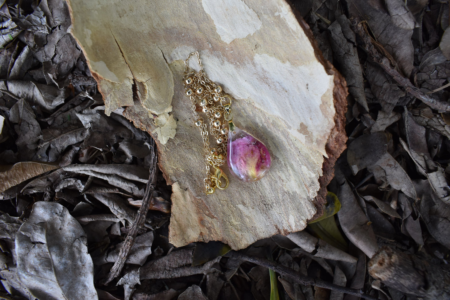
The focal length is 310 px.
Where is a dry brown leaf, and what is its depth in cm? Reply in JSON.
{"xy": [355, 219], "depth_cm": 17.7}
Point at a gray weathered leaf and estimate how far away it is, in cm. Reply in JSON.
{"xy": [348, 58], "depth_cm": 15.5}
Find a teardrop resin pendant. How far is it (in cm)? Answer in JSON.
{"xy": [246, 156], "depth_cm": 15.5}
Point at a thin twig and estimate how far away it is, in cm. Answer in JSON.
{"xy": [137, 220], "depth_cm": 17.3}
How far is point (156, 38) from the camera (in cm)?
15.4
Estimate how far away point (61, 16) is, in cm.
17.4
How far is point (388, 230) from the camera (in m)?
0.180
